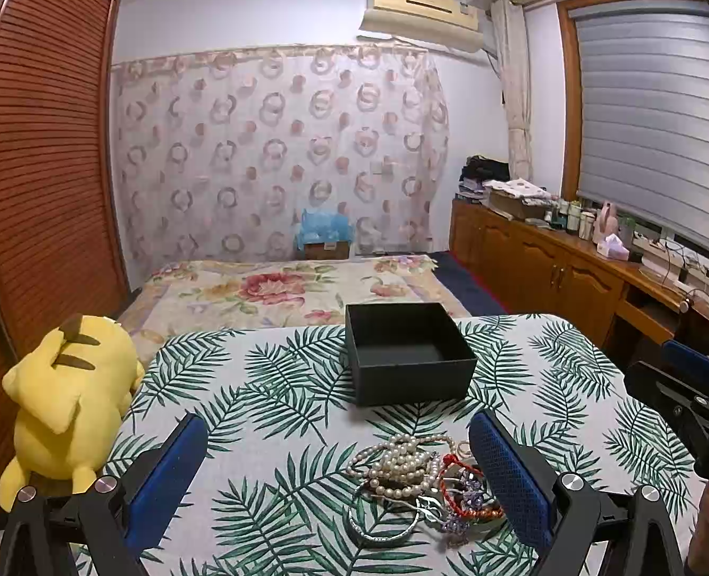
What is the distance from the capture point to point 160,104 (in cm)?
160.0

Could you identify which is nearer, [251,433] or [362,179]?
[251,433]

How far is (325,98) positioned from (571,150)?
1612 millimetres

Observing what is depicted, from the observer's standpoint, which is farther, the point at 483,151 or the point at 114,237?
the point at 483,151

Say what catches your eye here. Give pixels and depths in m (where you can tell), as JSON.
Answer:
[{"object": "wooden cabinet", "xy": [551, 275], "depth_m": 1.460}, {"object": "pearl strand", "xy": [400, 460]}, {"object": "silver bangle", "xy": [382, 529]}, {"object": "bed", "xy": [285, 285], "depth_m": 1.300}, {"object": "yellow plush toy", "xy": [70, 402], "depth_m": 0.359}]

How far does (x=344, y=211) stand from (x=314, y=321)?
1.353 metres

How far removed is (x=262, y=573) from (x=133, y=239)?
234.1 centimetres

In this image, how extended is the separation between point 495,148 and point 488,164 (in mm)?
287

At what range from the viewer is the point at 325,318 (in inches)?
41.58

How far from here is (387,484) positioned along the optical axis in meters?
0.231

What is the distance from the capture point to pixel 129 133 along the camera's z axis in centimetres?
160.3

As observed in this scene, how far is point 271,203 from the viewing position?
2.079 metres

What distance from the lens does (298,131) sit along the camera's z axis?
1.946 meters

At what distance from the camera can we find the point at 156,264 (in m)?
1.998

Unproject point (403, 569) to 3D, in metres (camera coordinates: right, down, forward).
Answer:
(0.039, 0.199, 0.165)

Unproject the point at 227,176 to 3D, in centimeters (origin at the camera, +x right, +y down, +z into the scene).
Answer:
(-81.0, -74.7, 192.7)

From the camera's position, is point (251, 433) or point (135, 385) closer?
point (251, 433)

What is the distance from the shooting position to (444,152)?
7.128 feet
